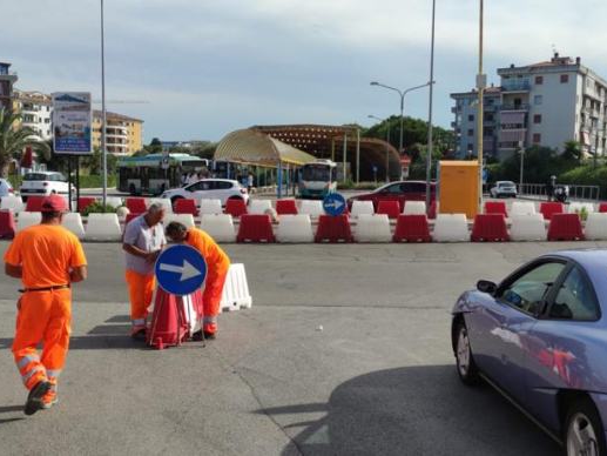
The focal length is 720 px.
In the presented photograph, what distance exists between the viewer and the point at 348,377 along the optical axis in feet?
20.5

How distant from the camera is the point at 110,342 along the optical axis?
7.56m

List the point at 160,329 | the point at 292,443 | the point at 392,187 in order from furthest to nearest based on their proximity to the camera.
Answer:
1. the point at 392,187
2. the point at 160,329
3. the point at 292,443

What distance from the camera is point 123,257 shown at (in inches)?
587

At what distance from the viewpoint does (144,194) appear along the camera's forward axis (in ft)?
162

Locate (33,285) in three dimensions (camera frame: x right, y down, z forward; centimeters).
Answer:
(-190, 40, 503)

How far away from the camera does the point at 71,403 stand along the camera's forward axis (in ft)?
17.9

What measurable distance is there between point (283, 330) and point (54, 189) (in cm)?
2963

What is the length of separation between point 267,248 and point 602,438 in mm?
13659

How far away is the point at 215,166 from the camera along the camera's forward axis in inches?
2523

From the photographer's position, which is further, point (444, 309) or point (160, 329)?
point (444, 309)

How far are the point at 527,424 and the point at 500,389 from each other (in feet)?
0.99

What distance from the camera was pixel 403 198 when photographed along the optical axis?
93.5 ft

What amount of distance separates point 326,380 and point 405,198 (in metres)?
22.8

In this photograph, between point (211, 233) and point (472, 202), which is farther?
point (472, 202)

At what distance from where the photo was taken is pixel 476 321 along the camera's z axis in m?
5.65

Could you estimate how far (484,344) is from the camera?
5385 millimetres

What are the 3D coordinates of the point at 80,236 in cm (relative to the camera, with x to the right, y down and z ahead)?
(-578, 23, 1852)

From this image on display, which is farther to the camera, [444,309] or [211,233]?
[211,233]

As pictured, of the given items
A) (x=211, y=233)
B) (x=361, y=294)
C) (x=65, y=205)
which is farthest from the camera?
(x=211, y=233)

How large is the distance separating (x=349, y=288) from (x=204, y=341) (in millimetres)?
4315

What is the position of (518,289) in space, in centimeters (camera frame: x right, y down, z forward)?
(157, 45, 528)

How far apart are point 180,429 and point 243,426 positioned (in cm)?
44
